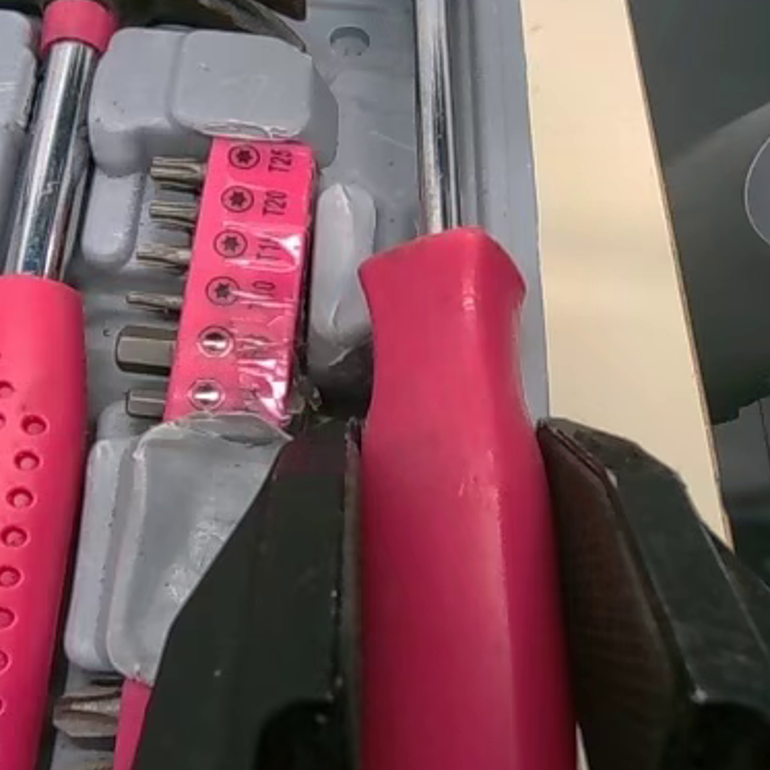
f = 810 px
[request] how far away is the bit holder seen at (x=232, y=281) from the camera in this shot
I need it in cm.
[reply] 11.5cm.
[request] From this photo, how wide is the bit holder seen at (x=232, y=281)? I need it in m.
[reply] 0.017m.
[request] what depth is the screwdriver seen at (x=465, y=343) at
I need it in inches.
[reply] 3.5in.
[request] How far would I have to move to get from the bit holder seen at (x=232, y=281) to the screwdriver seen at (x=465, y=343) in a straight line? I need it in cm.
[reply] 4.1cm.
